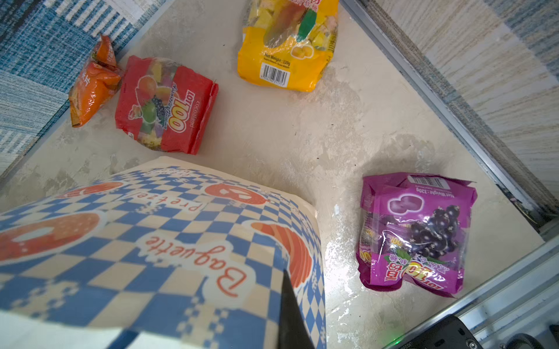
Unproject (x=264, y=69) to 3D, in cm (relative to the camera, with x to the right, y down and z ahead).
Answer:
(-1.9, -15.2, 30.9)

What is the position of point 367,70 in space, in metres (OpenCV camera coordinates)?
(0.153, -0.160, 0.330)

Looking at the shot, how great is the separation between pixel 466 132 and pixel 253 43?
35.9 cm

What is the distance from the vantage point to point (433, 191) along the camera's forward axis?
9.62 inches

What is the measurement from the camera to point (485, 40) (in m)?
0.239

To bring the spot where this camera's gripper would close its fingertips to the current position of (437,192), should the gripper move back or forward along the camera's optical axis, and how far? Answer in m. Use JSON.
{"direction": "forward", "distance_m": 0.149}

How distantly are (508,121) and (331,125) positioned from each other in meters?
0.240

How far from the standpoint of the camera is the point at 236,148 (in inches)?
14.47

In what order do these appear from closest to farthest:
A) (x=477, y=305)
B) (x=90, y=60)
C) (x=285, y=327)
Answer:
(x=285, y=327) < (x=477, y=305) < (x=90, y=60)

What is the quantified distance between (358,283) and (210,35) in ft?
1.644

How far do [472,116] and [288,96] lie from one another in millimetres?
302

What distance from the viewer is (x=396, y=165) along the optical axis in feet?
1.050

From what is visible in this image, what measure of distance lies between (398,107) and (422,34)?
0.107 m

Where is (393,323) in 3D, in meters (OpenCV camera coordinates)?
(0.193, 0.233, 0.324)

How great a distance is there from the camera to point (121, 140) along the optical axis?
413 millimetres

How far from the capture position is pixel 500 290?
29.2cm

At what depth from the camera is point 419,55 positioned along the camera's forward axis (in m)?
0.334

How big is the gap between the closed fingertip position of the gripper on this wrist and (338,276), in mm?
285

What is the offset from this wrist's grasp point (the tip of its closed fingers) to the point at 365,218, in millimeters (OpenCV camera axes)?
(128, 12, 187)

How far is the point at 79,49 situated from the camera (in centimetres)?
39.8

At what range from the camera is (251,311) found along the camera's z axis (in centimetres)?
6.5

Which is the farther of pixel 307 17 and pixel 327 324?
pixel 327 324

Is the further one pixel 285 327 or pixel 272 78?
pixel 272 78

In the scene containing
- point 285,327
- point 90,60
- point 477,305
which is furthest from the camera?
point 90,60

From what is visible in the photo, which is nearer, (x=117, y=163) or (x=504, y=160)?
(x=504, y=160)

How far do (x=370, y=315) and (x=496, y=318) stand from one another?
0.583ft

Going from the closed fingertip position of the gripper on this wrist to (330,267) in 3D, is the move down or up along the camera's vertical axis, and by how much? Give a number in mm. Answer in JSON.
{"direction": "down", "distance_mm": 101}
